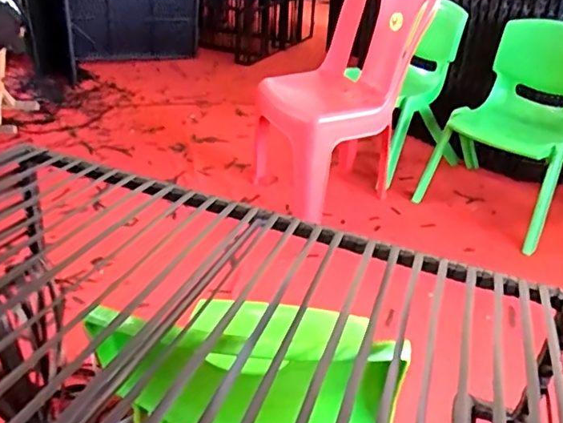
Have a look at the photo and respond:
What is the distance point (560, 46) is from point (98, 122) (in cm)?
153.8

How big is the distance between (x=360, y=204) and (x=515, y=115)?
0.499m

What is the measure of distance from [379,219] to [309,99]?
402 mm

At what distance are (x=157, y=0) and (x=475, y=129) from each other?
1728 millimetres

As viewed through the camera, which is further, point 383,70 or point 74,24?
point 74,24

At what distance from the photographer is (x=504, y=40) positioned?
152.2 cm

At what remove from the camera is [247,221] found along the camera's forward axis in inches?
23.59

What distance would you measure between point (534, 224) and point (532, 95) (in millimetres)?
420

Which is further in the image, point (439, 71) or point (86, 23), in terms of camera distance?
point (86, 23)

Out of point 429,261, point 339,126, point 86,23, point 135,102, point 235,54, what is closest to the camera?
point 429,261

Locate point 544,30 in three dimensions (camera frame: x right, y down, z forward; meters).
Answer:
(0.718, -0.494, 1.449)

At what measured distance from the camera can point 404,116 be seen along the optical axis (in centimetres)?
162.4

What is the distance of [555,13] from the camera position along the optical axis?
1.460m

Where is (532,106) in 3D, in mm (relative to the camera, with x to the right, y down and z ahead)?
(707, -296, 1506)

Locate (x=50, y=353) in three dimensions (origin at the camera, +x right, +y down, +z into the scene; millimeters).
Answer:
(-308, 189, 748)

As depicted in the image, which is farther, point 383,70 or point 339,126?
point 383,70

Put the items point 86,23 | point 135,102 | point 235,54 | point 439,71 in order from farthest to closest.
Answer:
point 235,54 > point 86,23 > point 135,102 > point 439,71

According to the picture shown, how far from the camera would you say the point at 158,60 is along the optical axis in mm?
2715

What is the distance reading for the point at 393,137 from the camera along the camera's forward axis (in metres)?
1.633

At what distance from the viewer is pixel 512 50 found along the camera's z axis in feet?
5.005

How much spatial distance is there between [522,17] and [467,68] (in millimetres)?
233

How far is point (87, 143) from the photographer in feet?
6.172

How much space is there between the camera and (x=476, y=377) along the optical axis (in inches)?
34.27
